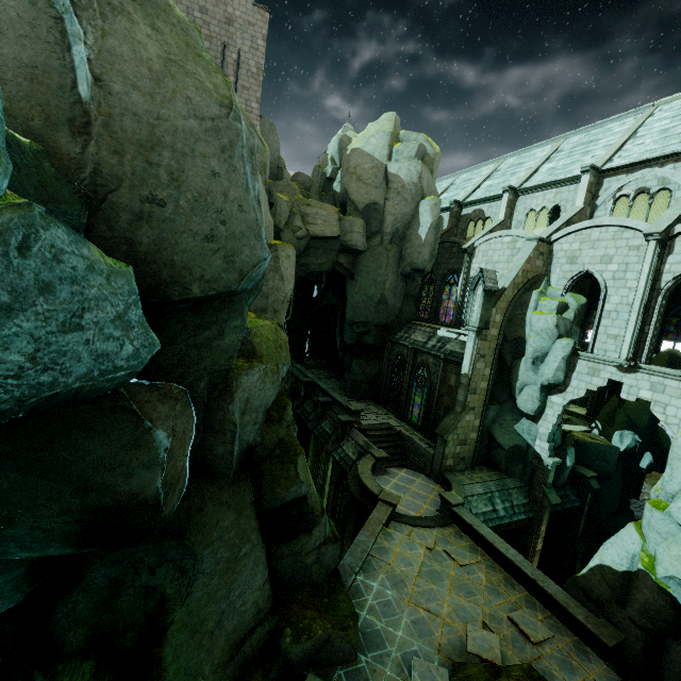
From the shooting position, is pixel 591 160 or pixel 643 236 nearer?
pixel 643 236

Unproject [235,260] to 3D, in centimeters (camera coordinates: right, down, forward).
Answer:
(-195, -150, 634)

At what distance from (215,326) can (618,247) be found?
2068 centimetres

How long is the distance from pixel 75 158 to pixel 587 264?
22772 millimetres

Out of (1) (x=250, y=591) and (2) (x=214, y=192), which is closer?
(2) (x=214, y=192)

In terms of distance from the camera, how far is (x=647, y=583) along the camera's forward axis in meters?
11.0

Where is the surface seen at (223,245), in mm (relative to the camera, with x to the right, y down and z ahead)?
(-2072, -1693, 6055)

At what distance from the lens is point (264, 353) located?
1044 cm

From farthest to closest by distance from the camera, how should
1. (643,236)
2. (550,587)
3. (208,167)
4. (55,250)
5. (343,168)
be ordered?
(343,168)
(643,236)
(550,587)
(208,167)
(55,250)

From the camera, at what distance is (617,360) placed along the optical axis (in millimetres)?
16875

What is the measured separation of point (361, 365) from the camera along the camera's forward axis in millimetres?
29828

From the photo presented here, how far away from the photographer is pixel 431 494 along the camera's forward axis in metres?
19.5

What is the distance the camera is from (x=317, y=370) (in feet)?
128

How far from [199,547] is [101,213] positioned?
7.60 metres

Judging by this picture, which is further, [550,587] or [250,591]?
[550,587]

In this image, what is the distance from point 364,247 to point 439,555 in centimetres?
2071

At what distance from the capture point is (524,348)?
67.6 ft

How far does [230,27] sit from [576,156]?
2572 cm

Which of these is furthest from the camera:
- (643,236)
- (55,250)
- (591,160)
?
(591,160)

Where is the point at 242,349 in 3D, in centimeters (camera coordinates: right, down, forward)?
(-290, 27, 1002)

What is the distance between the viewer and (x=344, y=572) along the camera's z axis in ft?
40.0

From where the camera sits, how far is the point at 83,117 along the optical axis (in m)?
4.29

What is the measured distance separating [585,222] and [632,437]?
19.1 metres
